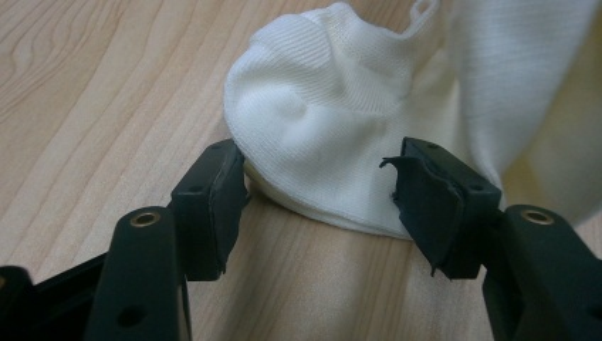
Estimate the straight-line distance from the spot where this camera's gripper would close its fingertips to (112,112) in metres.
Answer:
0.088

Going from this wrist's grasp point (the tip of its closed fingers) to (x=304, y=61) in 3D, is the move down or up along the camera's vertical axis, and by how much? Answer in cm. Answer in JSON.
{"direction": "up", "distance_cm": 4.1}

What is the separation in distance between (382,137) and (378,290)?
5.0 cm

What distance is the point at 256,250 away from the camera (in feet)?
0.318

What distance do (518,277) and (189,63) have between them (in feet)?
0.439

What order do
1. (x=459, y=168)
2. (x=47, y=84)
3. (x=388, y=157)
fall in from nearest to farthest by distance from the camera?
(x=459, y=168) < (x=388, y=157) < (x=47, y=84)

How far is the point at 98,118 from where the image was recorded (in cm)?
11.7

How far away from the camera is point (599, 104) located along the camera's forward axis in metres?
0.070

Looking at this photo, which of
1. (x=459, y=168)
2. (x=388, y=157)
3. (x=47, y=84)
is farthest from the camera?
(x=47, y=84)

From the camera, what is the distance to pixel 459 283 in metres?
0.095

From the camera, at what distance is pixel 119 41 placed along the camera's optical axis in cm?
13.6

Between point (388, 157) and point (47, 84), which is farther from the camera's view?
point (47, 84)

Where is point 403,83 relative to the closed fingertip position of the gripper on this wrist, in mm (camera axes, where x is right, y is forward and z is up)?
(28, 1, 39)

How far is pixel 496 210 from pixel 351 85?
6.0 cm

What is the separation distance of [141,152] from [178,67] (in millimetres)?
43

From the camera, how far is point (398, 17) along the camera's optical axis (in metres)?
0.154

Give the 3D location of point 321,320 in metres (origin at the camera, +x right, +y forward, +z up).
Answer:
(0.006, 0.089, -0.044)

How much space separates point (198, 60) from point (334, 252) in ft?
0.325

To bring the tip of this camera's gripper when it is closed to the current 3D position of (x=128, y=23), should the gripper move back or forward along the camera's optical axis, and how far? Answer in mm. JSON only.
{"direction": "forward", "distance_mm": 30}

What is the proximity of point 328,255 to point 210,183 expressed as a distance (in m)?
0.046

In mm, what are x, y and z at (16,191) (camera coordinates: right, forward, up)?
(-95, 102, -7)

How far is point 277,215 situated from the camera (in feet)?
0.336

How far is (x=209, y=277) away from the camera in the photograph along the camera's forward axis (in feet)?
0.239

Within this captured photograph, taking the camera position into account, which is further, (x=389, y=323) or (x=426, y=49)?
(x=426, y=49)

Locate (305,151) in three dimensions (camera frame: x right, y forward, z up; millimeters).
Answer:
(2, 92, 6)

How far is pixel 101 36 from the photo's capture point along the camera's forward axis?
13.8 centimetres

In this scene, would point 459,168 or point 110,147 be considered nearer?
point 459,168
